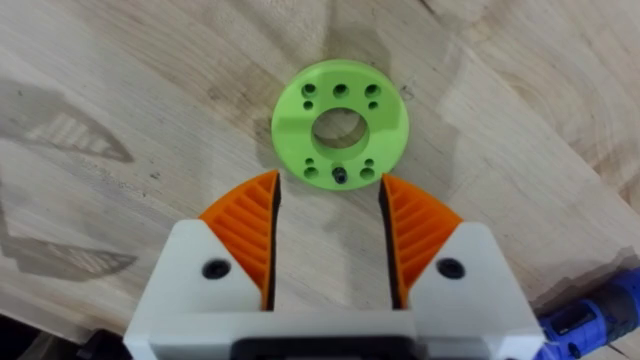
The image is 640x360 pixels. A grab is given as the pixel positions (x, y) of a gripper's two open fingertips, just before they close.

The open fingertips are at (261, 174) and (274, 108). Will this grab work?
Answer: No

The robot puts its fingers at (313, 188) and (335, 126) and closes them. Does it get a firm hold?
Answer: Yes

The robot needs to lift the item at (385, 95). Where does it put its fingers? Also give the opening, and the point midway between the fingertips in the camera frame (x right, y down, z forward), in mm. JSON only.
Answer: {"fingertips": [[347, 122], [389, 61]], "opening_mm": 47, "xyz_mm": [28, -52, 234]}

